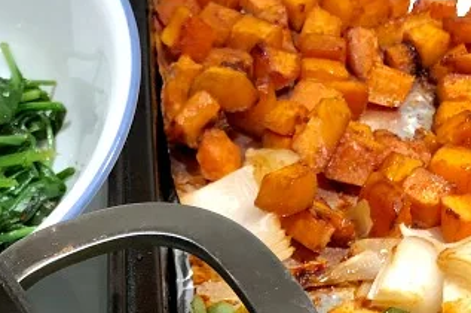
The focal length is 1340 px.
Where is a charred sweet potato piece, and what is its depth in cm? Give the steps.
Position in the image: (287, 190)
Edges: (256, 203), (317, 175)
Size in pixels = sqrt((317 - 256)^2 + (203 - 175)^2) = 67 px
Actual size ≈ 2.1 cm
Depth = focal length * actual size / size in pixels = 1340 * 2.1 / 67 = 42.0 cm
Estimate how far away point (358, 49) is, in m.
0.47
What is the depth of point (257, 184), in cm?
43.5
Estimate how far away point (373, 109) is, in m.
0.47
